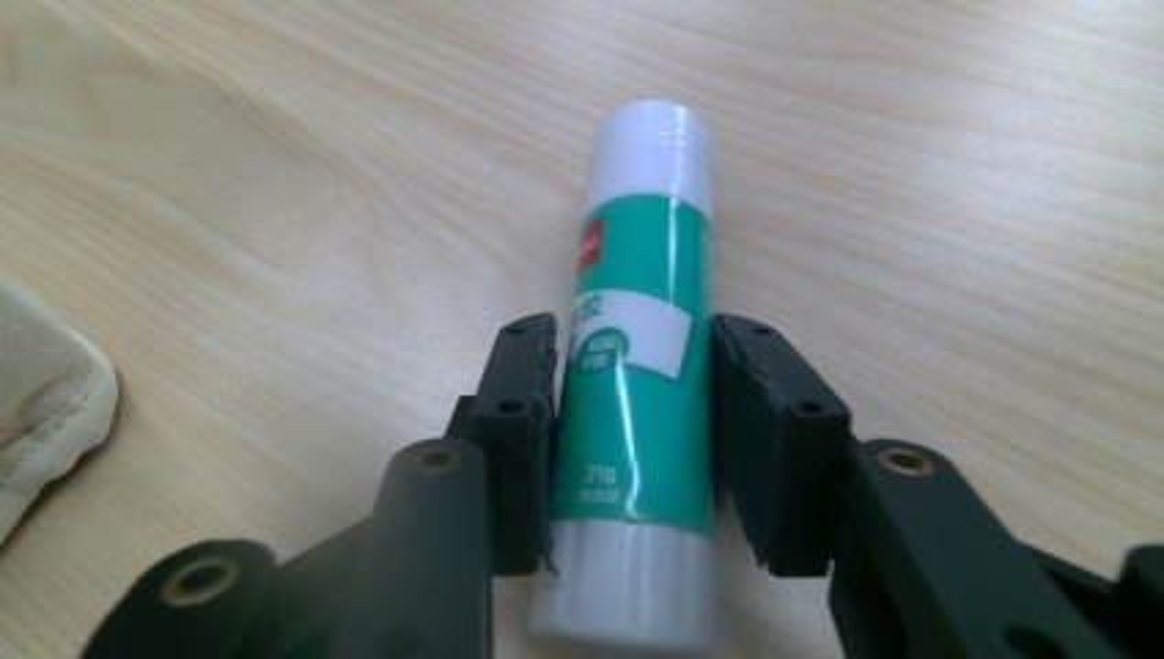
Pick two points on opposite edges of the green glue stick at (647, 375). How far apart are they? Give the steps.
True size ≈ 2.2 cm
Edge pixels: (567, 365), (708, 384)
Apparent size = √((708 − 567)² + (384 − 365)²) = 142 px
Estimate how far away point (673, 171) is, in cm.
10.6
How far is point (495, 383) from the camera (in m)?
0.079
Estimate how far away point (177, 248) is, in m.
0.136
